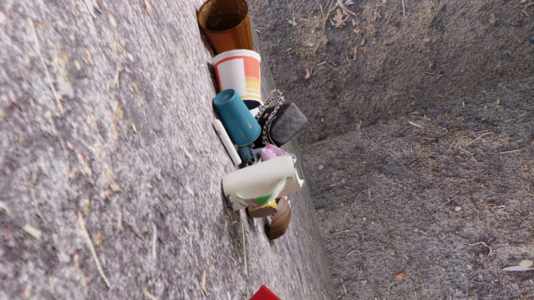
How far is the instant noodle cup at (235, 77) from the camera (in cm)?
96.0
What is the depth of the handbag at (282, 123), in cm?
97.3
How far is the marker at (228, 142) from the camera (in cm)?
84.2
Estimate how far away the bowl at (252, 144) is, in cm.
110.4
